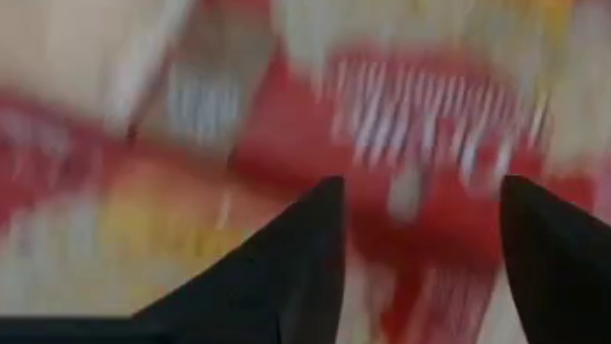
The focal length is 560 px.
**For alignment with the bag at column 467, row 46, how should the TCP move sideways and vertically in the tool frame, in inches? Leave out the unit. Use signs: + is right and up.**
0.6, 0.5

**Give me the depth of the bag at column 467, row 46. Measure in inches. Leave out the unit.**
6.6

